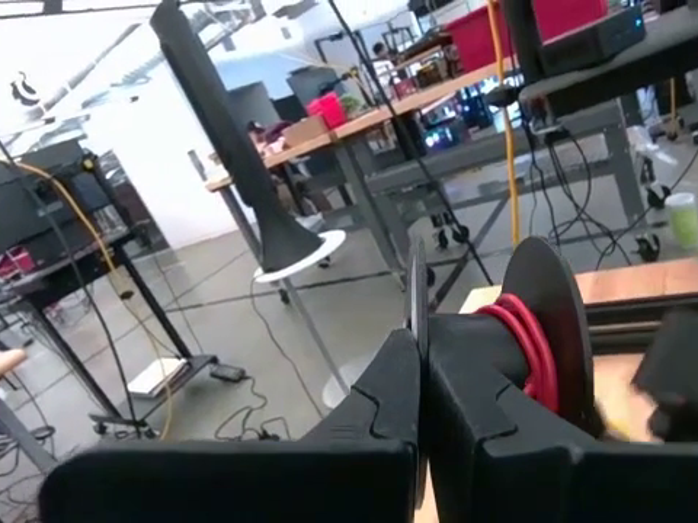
estimated depth of the reel at pixel 531,337: 0.12 m
the spot at pixel 476,74 depth: 1.80 m
which farther the spot at pixel 626,156 or the spot at pixel 368,330: the spot at pixel 368,330
range delta the spot at pixel 304,90 minus the spot at pixel 362,299: 0.90 m
the spot at pixel 381,177 camera distance: 2.40 m
the spot at pixel 115,208 depth value: 2.40 m
